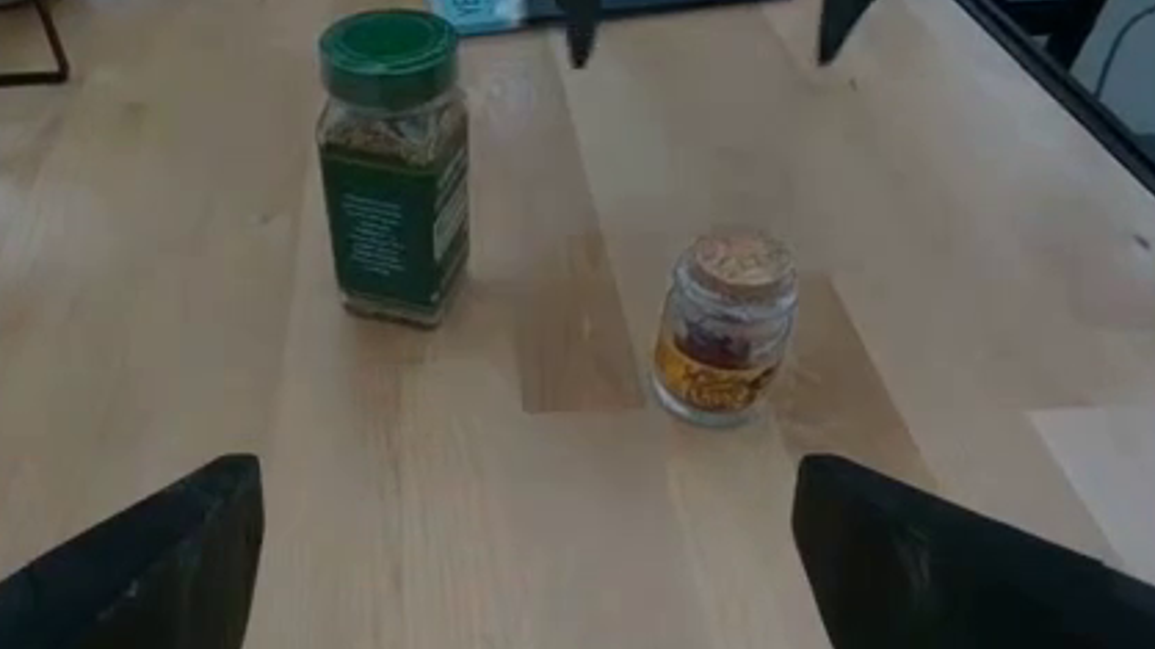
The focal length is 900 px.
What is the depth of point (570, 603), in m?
0.253
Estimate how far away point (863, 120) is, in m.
0.433
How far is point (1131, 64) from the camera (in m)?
2.043
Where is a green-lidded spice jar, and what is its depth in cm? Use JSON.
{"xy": [393, 128], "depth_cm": 27.9}
